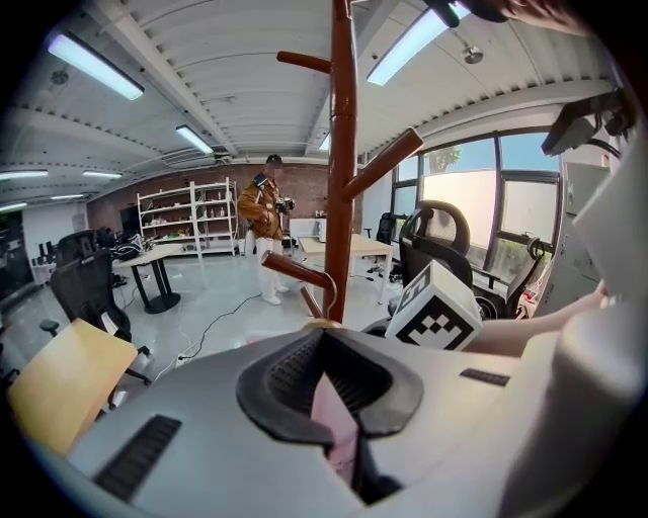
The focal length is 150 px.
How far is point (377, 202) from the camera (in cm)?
436.3
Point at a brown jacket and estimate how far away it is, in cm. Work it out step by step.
Pixel: (257, 210)
Endpoints: (238, 212), (275, 209)
Span in pixels = sqrt((275 - 238)^2 + (212 - 209)^2) = 37 px
Actual span: about 36.7 cm
Depth = focal length * actual span / span in pixels = 150 * 36.7 / 37 = 148.8 cm
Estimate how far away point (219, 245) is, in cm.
394.3
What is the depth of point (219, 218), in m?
3.325
